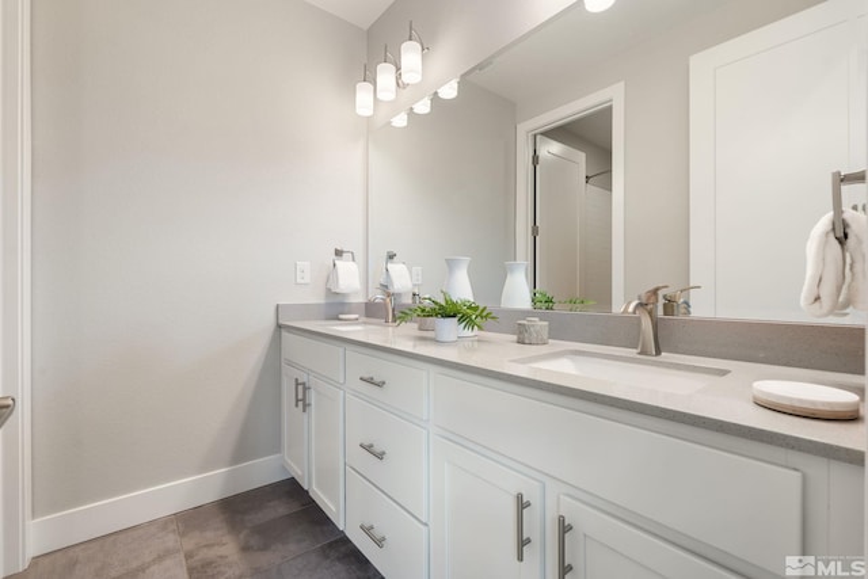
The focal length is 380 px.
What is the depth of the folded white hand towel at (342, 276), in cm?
206.2
